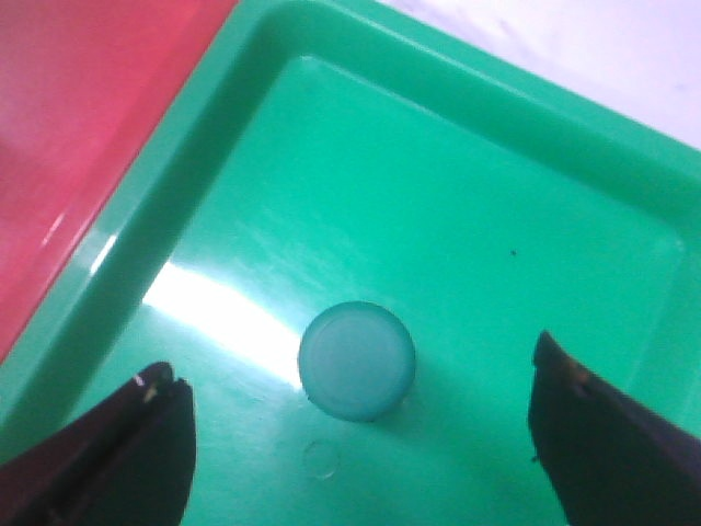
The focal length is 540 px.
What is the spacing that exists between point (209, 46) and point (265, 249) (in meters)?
0.097

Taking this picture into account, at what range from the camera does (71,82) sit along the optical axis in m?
0.277

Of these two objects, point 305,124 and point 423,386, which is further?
point 305,124

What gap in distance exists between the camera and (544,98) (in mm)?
247

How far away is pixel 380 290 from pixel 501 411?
0.076m

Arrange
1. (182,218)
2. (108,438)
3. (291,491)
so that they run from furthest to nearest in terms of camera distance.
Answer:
(182,218)
(291,491)
(108,438)

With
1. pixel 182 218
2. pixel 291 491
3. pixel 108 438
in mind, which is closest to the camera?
pixel 108 438

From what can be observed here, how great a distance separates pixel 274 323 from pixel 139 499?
0.157 meters

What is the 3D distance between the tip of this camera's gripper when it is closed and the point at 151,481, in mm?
44

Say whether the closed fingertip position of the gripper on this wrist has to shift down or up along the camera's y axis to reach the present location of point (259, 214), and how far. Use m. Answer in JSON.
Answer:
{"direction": "up", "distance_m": 0.049}

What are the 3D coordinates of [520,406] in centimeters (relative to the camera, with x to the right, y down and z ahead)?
(7.8, 7.0, 24.4)

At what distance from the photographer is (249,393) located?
0.796ft

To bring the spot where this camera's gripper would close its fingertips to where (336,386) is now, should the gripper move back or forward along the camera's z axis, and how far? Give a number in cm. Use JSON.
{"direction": "forward", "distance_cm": 5.5}

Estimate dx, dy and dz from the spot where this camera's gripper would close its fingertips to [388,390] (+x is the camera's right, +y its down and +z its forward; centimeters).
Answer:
(1.0, 1.3, 5.5)

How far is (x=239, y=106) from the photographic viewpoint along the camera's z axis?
26.2 cm

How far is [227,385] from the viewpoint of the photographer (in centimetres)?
24.3

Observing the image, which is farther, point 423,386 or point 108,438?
point 423,386

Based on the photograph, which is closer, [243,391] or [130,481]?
[130,481]

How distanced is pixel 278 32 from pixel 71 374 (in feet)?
0.597

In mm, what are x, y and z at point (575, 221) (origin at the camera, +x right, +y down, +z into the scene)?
(111, -14, 264)

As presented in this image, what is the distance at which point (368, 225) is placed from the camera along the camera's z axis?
26.3cm

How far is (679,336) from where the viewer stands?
0.237 meters

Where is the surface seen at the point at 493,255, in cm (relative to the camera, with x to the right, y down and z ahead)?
(7.0, 0.3, 26.0)

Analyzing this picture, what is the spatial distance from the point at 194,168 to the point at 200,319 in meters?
0.070

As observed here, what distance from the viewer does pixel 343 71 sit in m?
0.279

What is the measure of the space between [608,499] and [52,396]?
0.717ft

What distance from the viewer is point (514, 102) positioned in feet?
0.822
